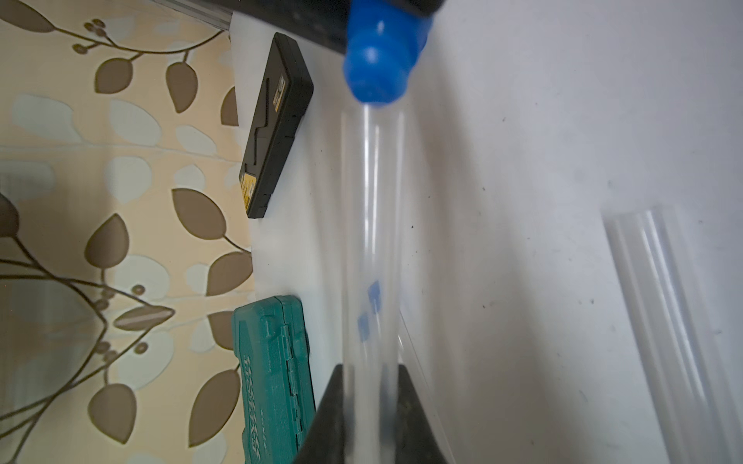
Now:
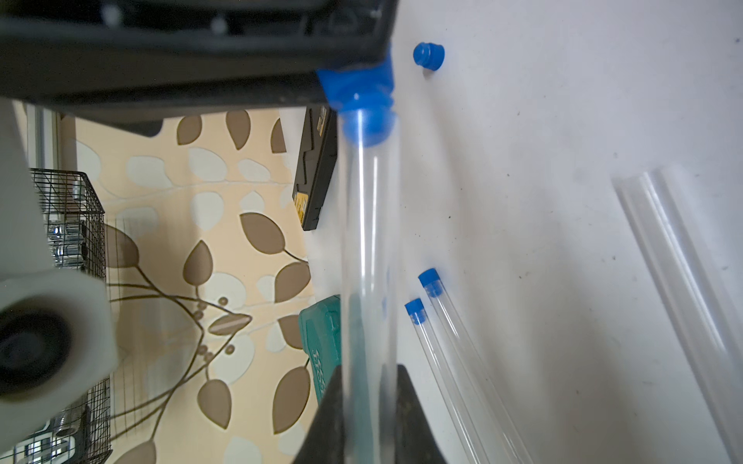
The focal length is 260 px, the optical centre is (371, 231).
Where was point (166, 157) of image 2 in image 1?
[77, 105]
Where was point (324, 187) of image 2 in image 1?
[277, 171]
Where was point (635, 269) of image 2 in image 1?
[615, 318]
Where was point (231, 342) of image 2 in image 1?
[144, 339]
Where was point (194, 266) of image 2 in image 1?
[103, 244]
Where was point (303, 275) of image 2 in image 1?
[245, 267]
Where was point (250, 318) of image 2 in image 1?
[172, 312]
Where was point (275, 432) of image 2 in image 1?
[190, 445]
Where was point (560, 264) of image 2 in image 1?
[530, 299]
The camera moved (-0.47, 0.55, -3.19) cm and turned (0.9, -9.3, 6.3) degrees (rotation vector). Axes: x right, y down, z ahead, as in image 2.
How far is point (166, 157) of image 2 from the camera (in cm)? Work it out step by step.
Same point in image 1: (77, 105)
Lens distortion: small, but non-square pixels can throw off triangulation
Depth by eye ≈ 53.7 cm
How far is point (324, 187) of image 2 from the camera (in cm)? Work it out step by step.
Same point in image 1: (277, 171)
Lens distortion: small
Corrected for the turn = (277, 171) rotated by (-0.9, 9.3, -6.3) degrees = (317, 186)
Shift in x = 317 − 324 = -7 px, too small to triangulate
Depth by eye ≈ 41.5 cm
